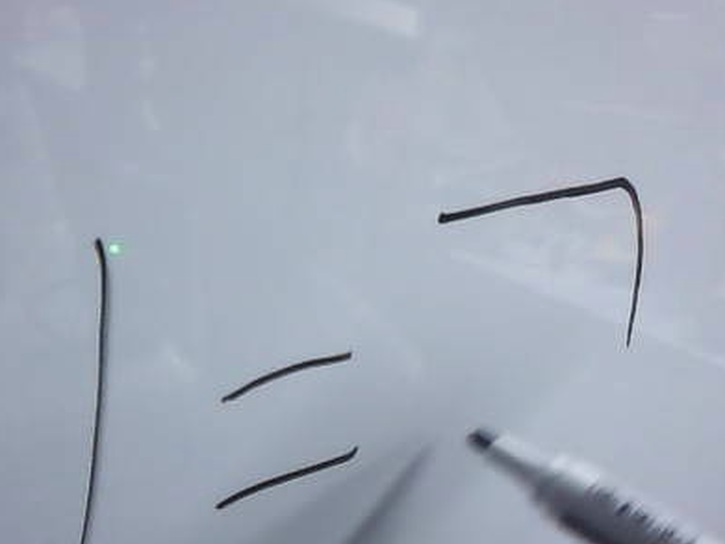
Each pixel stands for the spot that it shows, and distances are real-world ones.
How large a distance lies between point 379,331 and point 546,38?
7.7cm

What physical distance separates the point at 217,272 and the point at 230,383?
26 mm

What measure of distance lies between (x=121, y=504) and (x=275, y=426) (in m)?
0.038

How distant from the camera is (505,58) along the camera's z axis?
0.634ft

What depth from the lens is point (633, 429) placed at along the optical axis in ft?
0.893

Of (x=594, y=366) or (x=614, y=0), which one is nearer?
(x=614, y=0)

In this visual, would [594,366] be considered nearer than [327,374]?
No

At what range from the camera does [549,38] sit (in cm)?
19.8

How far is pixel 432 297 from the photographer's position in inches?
8.05

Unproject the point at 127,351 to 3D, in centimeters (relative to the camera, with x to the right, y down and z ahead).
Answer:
(-4.6, 1.6, 16.3)

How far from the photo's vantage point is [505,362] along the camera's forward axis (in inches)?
8.93

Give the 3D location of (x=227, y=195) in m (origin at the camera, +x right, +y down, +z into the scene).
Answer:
(-0.027, -0.015, 0.165)

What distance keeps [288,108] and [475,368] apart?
3.57 inches

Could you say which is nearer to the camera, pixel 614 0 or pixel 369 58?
pixel 369 58

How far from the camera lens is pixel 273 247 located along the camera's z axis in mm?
175

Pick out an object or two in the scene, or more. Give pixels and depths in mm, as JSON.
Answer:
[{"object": "answer", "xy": [555, 197], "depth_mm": 217}]

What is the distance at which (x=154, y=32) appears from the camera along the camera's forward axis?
0.148 metres

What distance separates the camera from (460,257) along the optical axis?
0.205m
